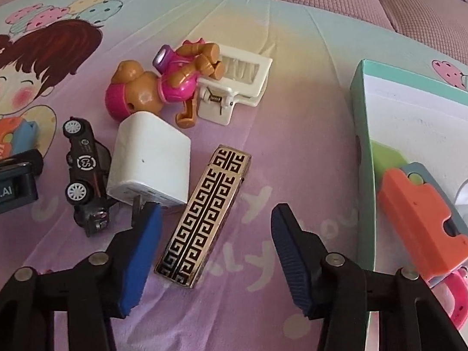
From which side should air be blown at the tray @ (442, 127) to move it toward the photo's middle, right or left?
right
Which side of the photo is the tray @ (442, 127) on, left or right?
right
